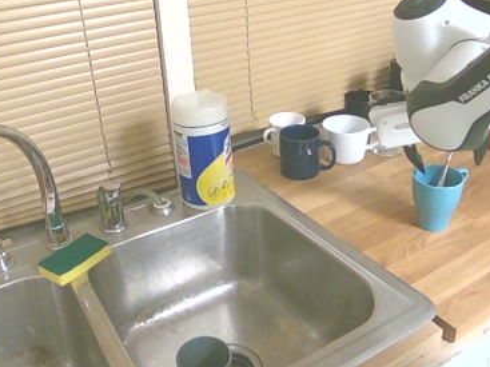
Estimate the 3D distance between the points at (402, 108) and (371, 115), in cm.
4.6
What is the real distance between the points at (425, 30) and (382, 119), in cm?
18.3
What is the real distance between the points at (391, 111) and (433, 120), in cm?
19.2
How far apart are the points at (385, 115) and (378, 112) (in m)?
0.013
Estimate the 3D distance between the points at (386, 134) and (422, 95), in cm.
21.6
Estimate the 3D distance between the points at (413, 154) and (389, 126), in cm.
8.8
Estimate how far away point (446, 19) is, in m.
0.638
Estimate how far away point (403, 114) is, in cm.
78.8
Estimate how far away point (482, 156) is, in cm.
84.8
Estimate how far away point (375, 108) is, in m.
0.806
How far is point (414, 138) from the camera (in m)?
0.822
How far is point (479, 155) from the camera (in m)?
0.847
